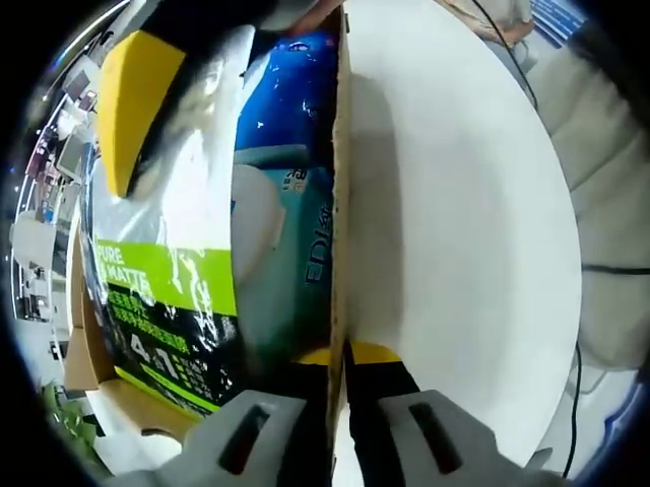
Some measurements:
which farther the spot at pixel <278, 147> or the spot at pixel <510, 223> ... the spot at pixel <510, 223>
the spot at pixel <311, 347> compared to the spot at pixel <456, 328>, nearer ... the spot at pixel <311, 347>
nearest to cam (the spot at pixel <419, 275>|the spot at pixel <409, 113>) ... the spot at pixel <419, 275>
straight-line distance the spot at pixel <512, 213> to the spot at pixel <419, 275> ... 91 mm
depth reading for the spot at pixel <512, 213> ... 119 mm
